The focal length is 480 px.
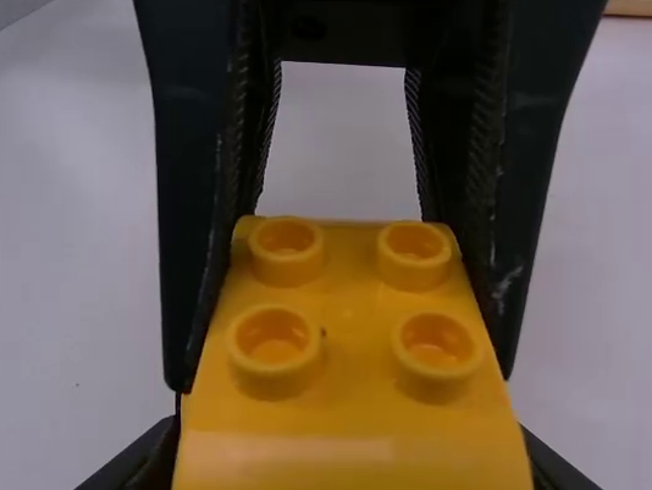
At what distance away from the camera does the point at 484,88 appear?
0.06 meters

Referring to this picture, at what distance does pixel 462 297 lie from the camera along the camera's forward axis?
62 millimetres

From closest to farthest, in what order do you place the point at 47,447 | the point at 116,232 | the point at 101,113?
the point at 47,447, the point at 116,232, the point at 101,113

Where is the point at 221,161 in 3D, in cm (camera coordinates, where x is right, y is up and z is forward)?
(-1.2, 1.0, 5.7)

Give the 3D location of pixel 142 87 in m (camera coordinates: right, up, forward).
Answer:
(-0.098, 0.084, 0.261)

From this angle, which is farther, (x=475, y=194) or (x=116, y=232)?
(x=116, y=232)

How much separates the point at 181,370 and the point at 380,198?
0.14 m

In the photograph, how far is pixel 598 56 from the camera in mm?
313

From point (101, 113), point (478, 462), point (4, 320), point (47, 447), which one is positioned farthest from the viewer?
point (101, 113)

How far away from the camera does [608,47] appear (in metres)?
0.33

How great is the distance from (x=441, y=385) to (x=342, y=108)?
21.4 cm

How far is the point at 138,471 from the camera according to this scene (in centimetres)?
6.4

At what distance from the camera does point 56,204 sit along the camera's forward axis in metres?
0.18

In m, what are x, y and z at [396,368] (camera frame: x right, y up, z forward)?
(0.008, -0.013, 0.051)

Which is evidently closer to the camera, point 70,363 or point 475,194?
point 475,194

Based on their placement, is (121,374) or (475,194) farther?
(121,374)

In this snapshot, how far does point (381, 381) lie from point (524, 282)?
0.078 ft

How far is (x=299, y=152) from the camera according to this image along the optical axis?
0.21m

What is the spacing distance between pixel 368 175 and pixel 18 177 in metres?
0.14

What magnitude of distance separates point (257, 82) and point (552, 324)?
0.10 meters

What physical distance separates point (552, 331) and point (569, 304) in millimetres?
14

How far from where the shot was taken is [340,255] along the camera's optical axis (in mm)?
69

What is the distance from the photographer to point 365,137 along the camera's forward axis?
221 mm
